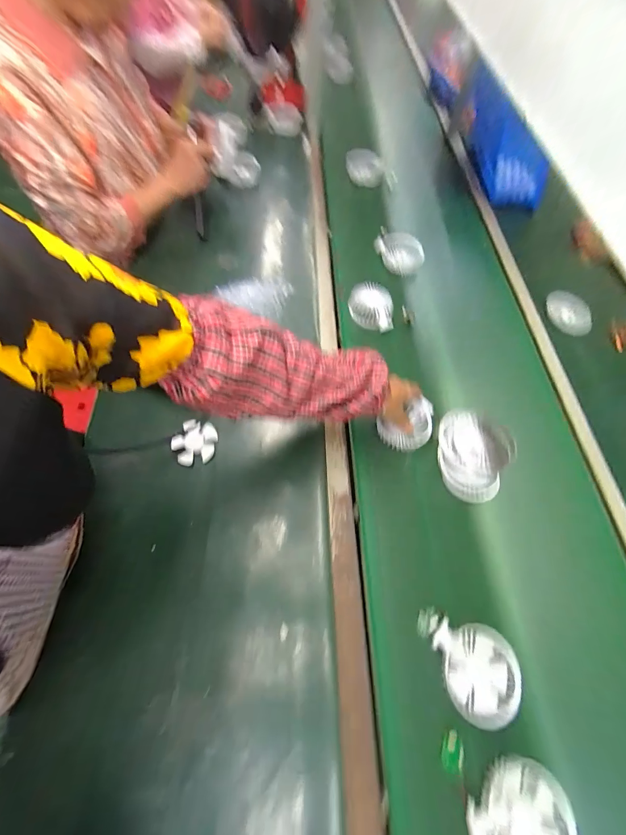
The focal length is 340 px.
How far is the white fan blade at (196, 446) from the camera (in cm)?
56.3
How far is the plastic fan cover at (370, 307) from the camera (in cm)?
70.2
